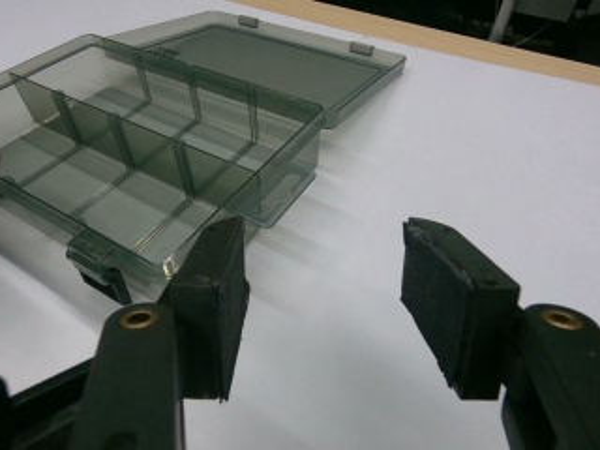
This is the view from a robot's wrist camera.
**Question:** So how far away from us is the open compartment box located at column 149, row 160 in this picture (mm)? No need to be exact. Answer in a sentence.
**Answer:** The depth is 233 millimeters.

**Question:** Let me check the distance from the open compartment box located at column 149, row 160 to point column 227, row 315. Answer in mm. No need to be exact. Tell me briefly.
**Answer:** ~177 millimeters

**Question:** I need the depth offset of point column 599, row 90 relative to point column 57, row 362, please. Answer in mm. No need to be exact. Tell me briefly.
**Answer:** About 145 millimeters.

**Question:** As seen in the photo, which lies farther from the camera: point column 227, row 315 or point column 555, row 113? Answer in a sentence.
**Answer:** Point column 555, row 113 is the farther one.

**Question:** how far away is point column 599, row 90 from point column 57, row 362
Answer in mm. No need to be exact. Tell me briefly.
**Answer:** Estimated: 394 millimeters.

